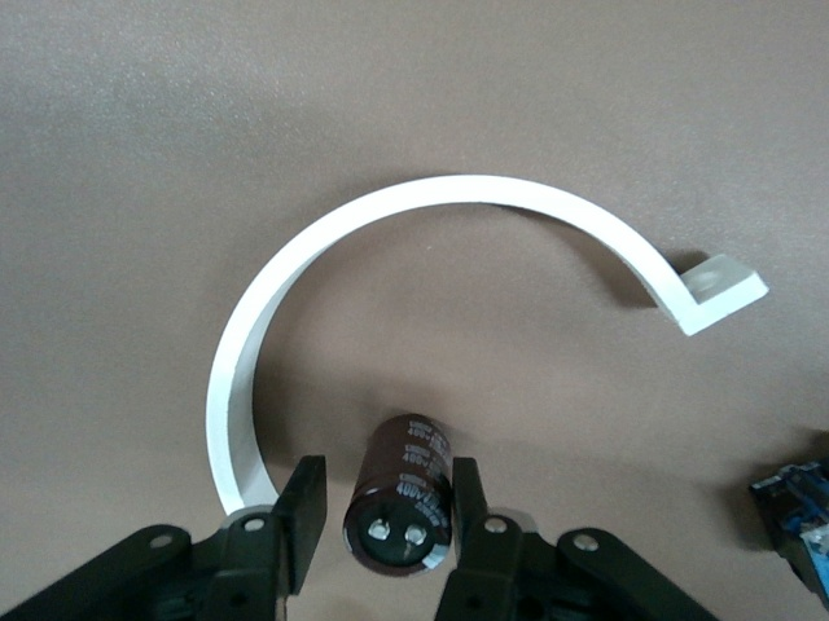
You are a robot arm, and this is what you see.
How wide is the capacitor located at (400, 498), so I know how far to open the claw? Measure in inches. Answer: 1in
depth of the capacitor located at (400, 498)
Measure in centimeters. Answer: 13cm
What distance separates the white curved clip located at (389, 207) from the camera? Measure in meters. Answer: 0.14m
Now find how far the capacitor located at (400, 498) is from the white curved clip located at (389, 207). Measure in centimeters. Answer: 8cm
